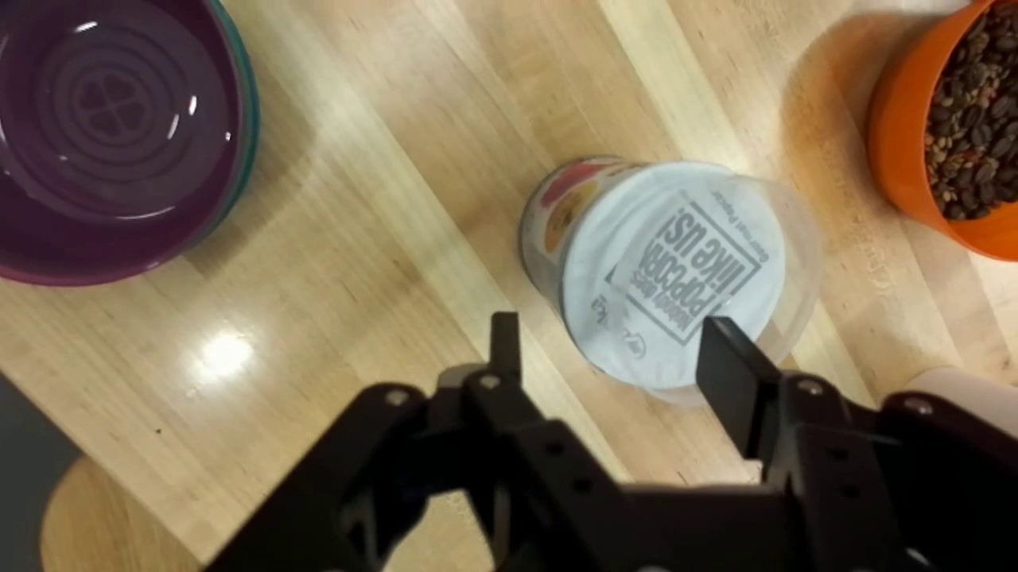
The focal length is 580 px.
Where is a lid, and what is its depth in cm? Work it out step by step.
Pixel: (694, 249)
Endpoints: (655, 394), (726, 169)
Apparent size = √((726 - 655)² + (394 - 169)²) = 236 px
Actual size ≈ 7.6 cm
Distance from the camera = focal length · actual size / apparent size = 580 · 7.6 / 236 = 18.7 cm
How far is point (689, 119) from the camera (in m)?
0.27
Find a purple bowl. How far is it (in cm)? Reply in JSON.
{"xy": [122, 112], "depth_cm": 22.0}
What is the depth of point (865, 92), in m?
0.28
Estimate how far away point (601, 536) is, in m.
0.07
